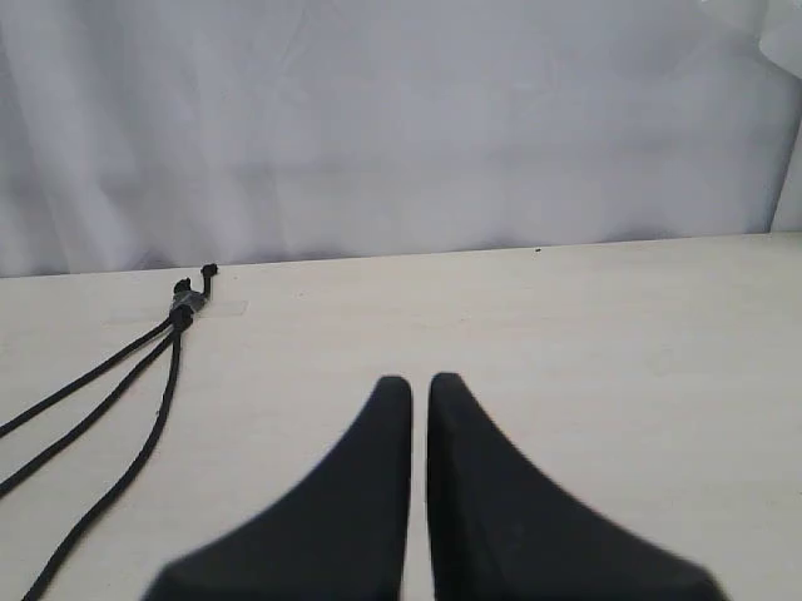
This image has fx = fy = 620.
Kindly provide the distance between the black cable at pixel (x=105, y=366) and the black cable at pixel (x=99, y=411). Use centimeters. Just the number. 7.3
